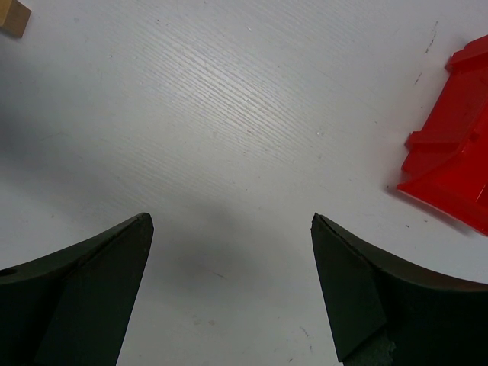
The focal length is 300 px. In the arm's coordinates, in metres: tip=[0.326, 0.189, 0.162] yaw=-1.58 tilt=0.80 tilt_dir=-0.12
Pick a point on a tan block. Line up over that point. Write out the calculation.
Tan block: at (17, 13)
Spot straight below the gripper: (221, 190)
Offset right in the picture: about -0.169 m
Offset up in the picture: about 0.150 m
Picture right, in the arm's axes = (cos(yaw), sin(yaw)) = (cos(-1.58), sin(-1.58)) = (-0.009, -1.000)
Picture up, in the arm's axes = (-sin(yaw), cos(yaw)) = (1.000, -0.009)
Move = offset right * picture right + offset up * picture up = -0.169 * (-0.009, -1.000) + 0.150 * (1.000, -0.009) = (0.152, 0.168) m
New position = tip + move = (0.326, 0.189) + (0.152, 0.168) = (0.478, 0.357) m
Distance to move = sqrt(0.152^2 + 0.168^2) = 0.227 m
Lined up before the move (within 0.02 m)? 0.227 >= 0.02, so no
